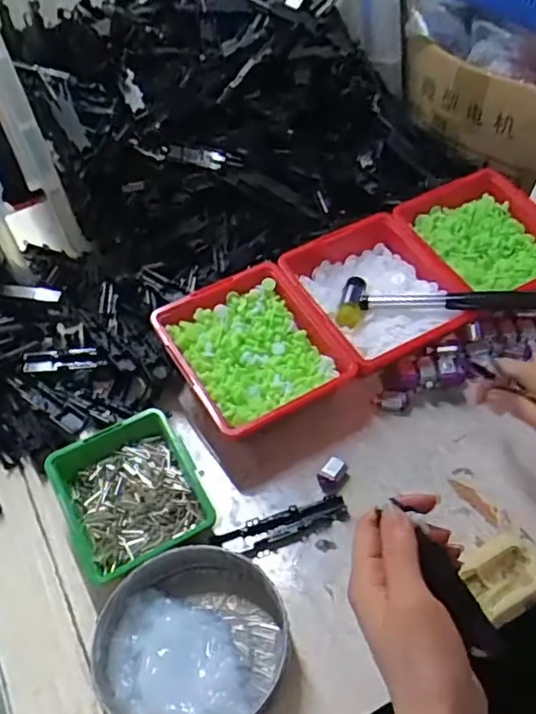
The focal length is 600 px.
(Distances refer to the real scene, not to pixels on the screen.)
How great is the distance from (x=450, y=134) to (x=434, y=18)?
144 millimetres

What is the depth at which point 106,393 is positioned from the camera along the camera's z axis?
627mm

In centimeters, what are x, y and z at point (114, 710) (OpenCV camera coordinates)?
(-11.0, 25.2, 40.9)

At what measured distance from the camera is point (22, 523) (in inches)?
21.42

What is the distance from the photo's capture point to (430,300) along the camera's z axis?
621mm

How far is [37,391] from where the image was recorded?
24.75 inches

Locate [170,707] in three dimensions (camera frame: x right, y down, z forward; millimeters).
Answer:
(-70, 249, 408)

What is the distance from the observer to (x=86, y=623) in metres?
0.47

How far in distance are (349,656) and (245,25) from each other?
2.624ft

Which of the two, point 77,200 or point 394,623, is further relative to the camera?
point 77,200

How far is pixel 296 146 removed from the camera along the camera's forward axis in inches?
30.56

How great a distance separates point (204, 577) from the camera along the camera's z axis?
1.586 feet

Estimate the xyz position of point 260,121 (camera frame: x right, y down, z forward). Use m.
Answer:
(-0.009, -0.289, 0.786)

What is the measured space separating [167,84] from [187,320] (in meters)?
0.34

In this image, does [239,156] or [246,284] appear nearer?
[246,284]

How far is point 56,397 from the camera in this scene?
0.63m

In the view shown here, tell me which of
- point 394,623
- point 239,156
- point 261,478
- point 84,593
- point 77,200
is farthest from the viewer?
point 239,156

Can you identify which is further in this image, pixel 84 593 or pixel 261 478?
pixel 261 478

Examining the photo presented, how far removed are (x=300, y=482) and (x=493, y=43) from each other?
58.1cm

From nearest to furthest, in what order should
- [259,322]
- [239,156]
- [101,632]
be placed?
[101,632] → [259,322] → [239,156]

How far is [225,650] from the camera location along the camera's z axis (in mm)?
438

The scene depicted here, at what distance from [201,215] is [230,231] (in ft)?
0.14

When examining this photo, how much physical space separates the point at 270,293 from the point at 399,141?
32.7 centimetres
